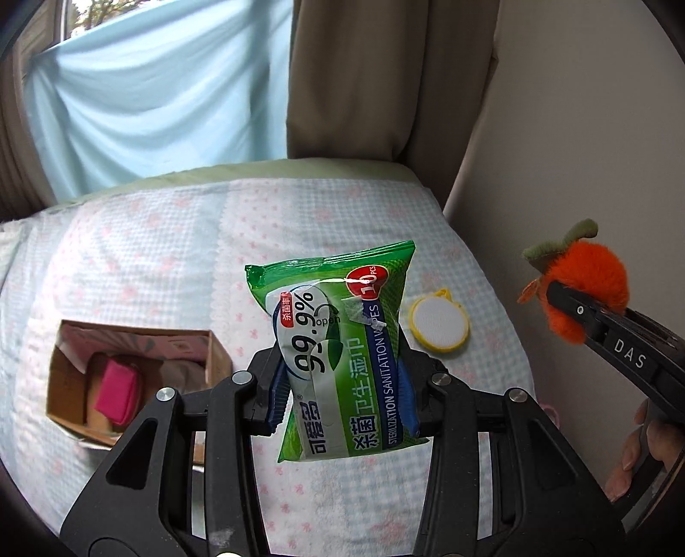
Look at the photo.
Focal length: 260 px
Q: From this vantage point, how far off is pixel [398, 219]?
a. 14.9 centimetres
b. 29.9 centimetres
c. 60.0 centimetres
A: c.
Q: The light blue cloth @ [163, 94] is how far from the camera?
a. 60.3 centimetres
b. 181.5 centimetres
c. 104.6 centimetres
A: a.
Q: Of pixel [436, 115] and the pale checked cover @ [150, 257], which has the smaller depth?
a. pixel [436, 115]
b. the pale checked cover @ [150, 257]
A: b.
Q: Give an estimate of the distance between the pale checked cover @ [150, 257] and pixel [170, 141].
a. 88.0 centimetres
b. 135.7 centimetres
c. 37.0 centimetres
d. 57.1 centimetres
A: d.
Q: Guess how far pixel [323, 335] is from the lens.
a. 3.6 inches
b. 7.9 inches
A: a.
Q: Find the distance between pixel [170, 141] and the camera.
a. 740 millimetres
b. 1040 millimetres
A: a.
